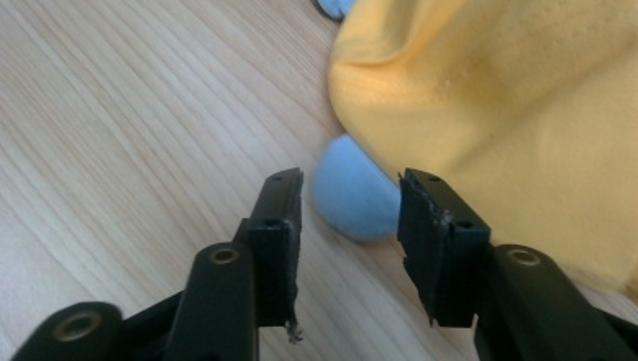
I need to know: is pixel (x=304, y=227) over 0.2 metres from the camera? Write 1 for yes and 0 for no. 0
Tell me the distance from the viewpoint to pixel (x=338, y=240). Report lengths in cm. 15.3 centimetres
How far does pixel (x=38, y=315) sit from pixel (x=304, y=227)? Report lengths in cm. 9.5 centimetres
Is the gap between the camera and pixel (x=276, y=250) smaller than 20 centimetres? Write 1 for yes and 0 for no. 1
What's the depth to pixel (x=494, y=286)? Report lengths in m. 0.066 metres
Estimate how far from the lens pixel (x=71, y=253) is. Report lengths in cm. 12.2 centimetres
